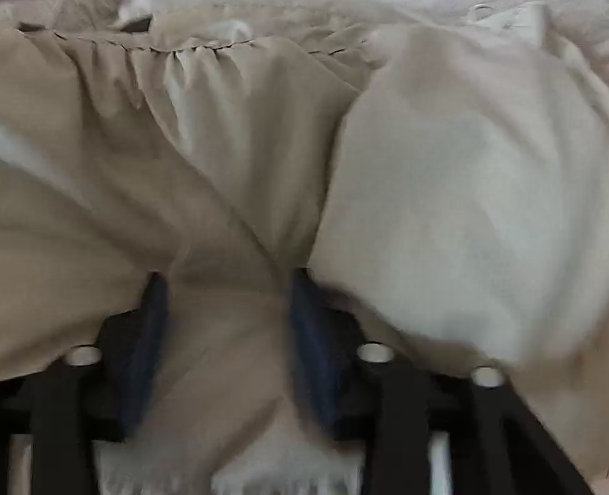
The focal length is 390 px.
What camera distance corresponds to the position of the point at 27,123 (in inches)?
3.46

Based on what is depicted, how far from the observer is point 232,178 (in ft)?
0.373

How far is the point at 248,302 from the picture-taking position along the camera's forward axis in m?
0.116

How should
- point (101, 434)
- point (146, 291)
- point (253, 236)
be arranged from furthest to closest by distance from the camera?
point (253, 236) → point (146, 291) → point (101, 434)

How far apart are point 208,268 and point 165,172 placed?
3.3 centimetres

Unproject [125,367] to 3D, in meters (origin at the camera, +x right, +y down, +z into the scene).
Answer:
(-0.036, 0.027, 0.072)

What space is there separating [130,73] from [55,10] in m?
0.119

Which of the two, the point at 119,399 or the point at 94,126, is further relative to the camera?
the point at 94,126

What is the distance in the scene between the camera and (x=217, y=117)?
0.371 ft

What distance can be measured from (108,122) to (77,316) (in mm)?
62

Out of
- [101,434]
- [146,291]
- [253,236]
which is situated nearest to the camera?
[101,434]

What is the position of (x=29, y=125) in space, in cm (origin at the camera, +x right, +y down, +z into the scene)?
(-8.1, -3.4, 8.8)

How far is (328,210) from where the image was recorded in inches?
4.82

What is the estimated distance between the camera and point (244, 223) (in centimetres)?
11.7

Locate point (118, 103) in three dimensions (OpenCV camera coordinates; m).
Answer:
(-0.060, -0.047, 0.109)

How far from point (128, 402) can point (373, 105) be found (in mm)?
113

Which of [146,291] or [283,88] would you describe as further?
[283,88]

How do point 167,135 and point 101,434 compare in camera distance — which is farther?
point 167,135

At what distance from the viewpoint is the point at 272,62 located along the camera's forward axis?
122mm

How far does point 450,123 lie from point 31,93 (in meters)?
0.134

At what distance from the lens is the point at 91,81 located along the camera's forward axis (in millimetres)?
106

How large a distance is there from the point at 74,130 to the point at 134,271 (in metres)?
0.047

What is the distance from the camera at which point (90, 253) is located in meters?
0.099
